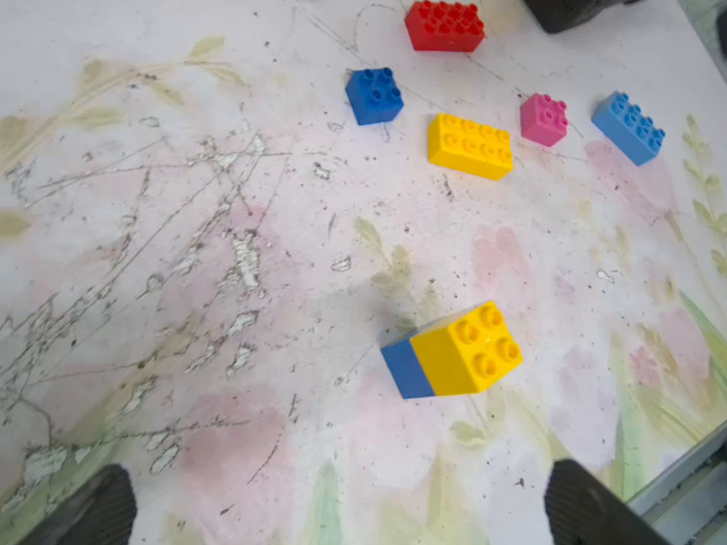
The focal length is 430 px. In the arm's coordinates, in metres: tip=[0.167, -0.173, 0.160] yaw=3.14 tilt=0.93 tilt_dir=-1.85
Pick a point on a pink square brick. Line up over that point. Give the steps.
Pink square brick: at (544, 120)
Spot straight below the gripper: (241, 464)
Offset right in the image ≈ 0.228 m
Offset up in the image ≈ 0.241 m
Image right, in the arm's axes = (cos(yaw), sin(yaw)) = (cos(3.14), sin(3.14)) = (-1.000, 0.002)
Image up, in the arm's axes = (-sin(yaw), cos(yaw)) = (-0.002, -1.000)
Move = offset right × image right + offset up × image up = 0.228 × (-1.000, 0.002) + 0.241 × (-0.002, -1.000) = (-0.228, -0.241) m
Target = tip + move = (0.167, -0.173) + (-0.228, -0.241) = (-0.061, -0.414) m
Length of the move = √((-0.228)² + (-0.241)²) = 0.332 m
Lined up already (within 0.02 m)? 0.332 ≥ 0.02, so no
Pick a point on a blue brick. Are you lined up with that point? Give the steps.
Blue brick: at (630, 129)
Spot straight below the gripper: (241, 464)
Offset right in the image ≈ 0.335 m
Offset up in the image ≈ 0.261 m
Image right, in the arm's axes = (cos(yaw), sin(yaw)) = (cos(3.14), sin(3.14)) = (-1.000, 0.002)
Image up, in the arm's axes = (-sin(yaw), cos(yaw)) = (-0.002, -1.000)
Move = offset right × image right + offset up × image up = 0.335 × (-1.000, 0.002) + 0.261 × (-0.002, -1.000) = (-0.336, -0.260) m
Target = tip + move = (0.167, -0.173) + (-0.336, -0.260) = (-0.169, -0.433) m
Length of the move = √((-0.336)² + (-0.260)²) = 0.425 m
Lined up (within 0.02 m)? 0.425 ≥ 0.02, so no
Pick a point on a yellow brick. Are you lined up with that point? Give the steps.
Yellow brick: at (471, 147)
Spot straight below the gripper: (241, 464)
Offset right in the image ≈ 0.151 m
Offset up in the image ≈ 0.199 m
Image right, in the arm's axes = (cos(yaw), sin(yaw)) = (cos(3.14), sin(3.14)) = (-1.000, 0.002)
Image up, in the arm's axes = (-sin(yaw), cos(yaw)) = (-0.002, -1.000)
Move = offset right × image right + offset up × image up = 0.151 × (-1.000, 0.002) + 0.199 × (-0.002, -1.000) = (-0.151, -0.199) m
Target = tip + move = (0.167, -0.173) + (-0.151, -0.199) = (0.016, -0.372) m
Length of the move = √((-0.151)² + (-0.199)²) = 0.250 m
Lined up (within 0.02 m)? 0.250 ≥ 0.02, so no
